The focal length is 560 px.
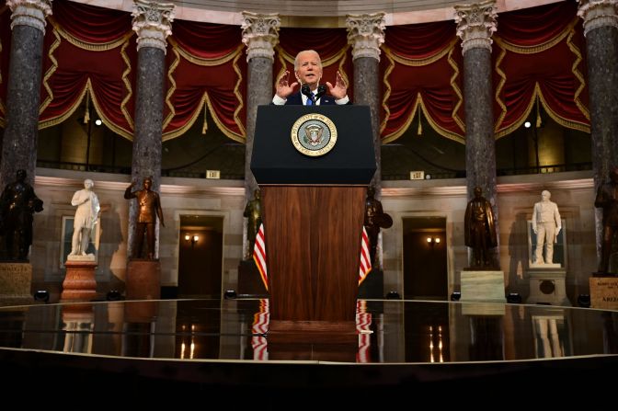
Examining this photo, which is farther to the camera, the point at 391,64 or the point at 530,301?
the point at 391,64

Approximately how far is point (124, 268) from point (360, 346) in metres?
12.6

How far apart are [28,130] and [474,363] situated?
12.7 meters

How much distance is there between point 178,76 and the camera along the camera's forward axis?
15352mm

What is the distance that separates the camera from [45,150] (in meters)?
18.5

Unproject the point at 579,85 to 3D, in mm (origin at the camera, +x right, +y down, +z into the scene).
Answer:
(6759, -2984, 14016)

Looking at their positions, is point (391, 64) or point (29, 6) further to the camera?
point (391, 64)

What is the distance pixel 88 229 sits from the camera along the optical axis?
12.4m

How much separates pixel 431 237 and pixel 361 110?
16.3 m

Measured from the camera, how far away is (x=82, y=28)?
14.6m

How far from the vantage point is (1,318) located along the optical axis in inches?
199

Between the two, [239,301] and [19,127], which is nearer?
[239,301]

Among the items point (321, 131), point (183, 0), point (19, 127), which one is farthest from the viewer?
point (183, 0)

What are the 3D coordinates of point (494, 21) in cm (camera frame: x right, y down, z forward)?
(480, -477, 1456)

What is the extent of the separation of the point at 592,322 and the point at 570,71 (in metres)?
10.9

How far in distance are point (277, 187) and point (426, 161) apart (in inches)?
578

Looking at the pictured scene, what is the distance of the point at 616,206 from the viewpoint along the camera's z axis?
395 inches

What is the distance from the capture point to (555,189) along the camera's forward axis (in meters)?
14.5

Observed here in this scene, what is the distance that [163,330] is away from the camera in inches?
163

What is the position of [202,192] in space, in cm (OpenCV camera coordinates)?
(-295, -36, 1559)

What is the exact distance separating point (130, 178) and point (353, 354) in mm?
13189

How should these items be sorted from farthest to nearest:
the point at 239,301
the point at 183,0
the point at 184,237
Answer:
the point at 184,237 → the point at 183,0 → the point at 239,301

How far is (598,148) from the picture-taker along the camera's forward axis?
42.0 ft
